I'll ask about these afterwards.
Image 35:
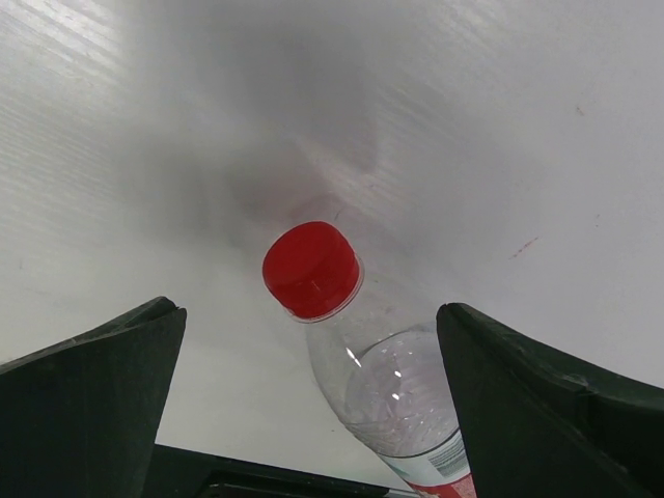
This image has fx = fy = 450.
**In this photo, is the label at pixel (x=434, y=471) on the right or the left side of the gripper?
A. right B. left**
A.

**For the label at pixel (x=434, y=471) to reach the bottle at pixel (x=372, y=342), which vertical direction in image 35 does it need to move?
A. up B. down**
A.

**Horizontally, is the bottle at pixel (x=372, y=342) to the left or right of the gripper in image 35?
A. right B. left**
A.

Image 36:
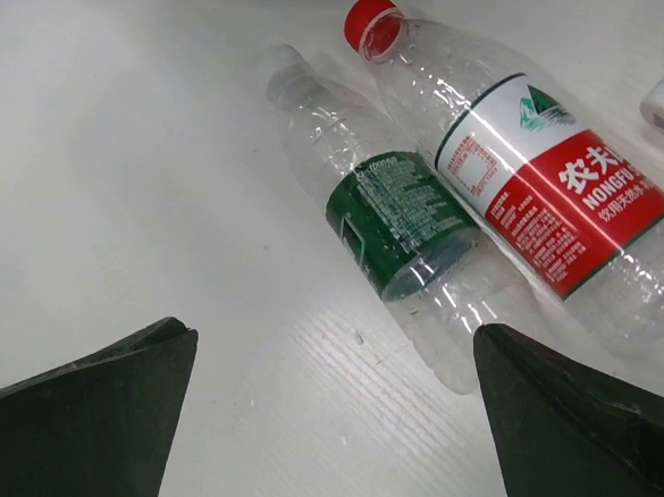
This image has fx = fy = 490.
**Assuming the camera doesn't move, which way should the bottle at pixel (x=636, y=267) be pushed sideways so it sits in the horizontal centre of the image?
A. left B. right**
A.

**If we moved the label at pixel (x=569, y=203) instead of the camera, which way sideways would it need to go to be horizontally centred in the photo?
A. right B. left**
B.

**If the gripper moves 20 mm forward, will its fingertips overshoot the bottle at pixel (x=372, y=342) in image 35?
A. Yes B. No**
B.

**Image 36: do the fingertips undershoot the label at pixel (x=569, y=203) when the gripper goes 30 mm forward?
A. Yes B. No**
A.

